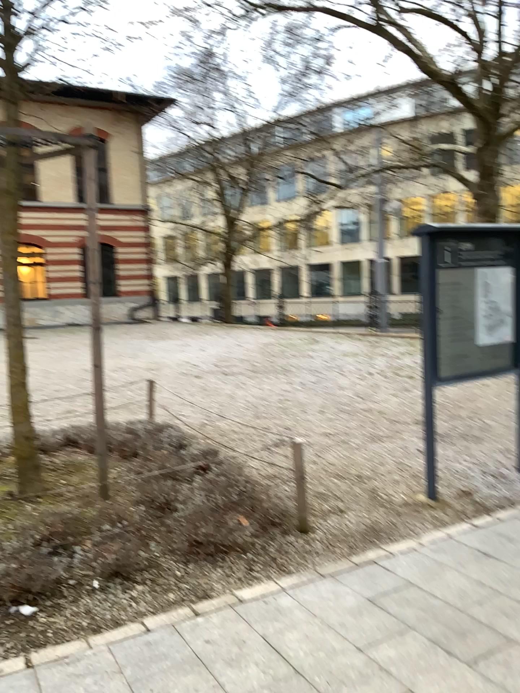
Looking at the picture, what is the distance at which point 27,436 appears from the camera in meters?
4.08

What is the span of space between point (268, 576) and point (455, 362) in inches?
82.9

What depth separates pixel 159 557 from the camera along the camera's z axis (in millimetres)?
3172

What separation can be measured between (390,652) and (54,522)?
6.69 feet

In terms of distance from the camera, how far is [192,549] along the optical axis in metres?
3.37

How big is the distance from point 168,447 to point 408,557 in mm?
2212

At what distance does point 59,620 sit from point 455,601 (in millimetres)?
1870

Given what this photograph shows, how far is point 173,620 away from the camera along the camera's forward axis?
8.74 feet

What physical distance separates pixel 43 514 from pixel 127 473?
79 cm

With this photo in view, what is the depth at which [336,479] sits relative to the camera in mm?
4652

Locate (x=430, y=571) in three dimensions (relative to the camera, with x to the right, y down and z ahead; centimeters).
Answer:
(92, 124, 306)

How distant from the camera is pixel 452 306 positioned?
4.19 m

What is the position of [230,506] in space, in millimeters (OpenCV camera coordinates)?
(-190, 1111, 3811)

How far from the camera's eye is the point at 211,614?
270 centimetres

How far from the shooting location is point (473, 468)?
4688 millimetres

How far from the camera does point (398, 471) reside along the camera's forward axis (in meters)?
4.73

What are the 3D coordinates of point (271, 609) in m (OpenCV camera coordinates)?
(0.06, 1.28, 2.72)
